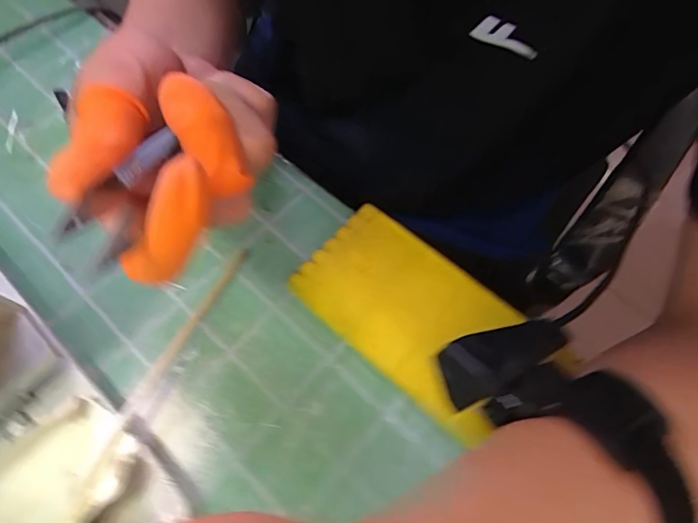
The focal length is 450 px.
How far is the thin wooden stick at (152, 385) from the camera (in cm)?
26.0
